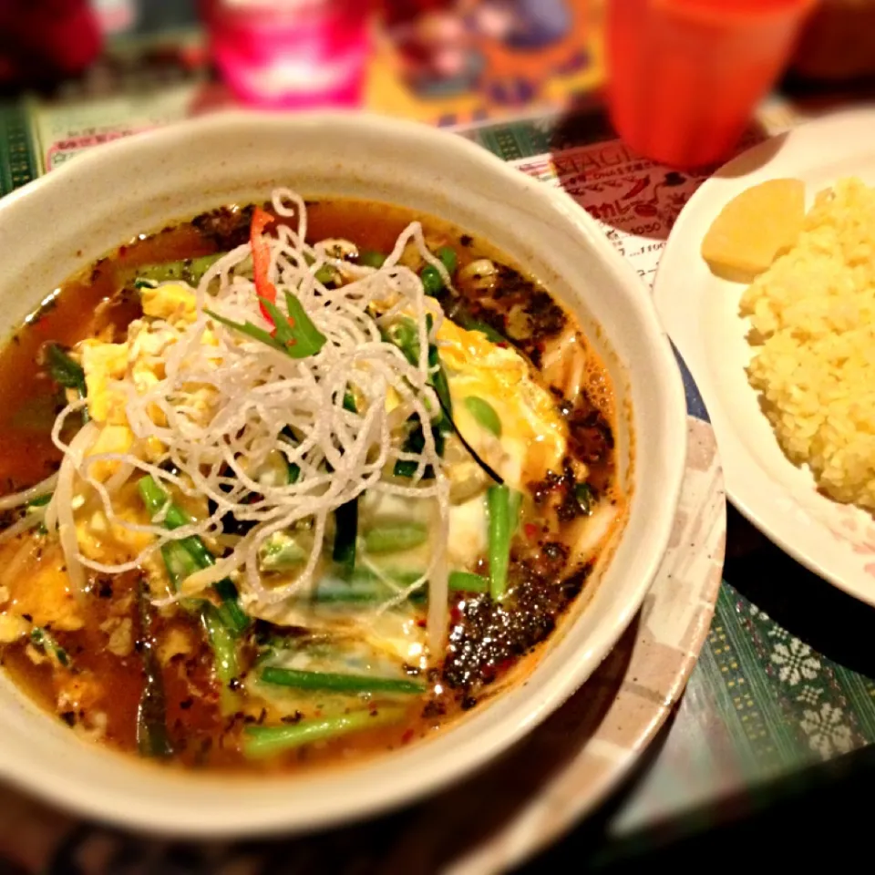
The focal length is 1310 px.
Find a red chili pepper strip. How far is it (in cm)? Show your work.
Pixel: (262, 260)
Edge pixels: (257, 207), (274, 327)
Span in pixels = sqrt((274 - 257)^2 + (327 - 207)^2) = 121 px
Real span: about 3.5 cm
Distance from the camera = focal length * real span / span in pixels = 1310 * 3.5 / 121 = 37.9 cm
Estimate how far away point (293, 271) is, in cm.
37.4
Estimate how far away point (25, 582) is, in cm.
35.7
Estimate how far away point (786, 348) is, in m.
0.441
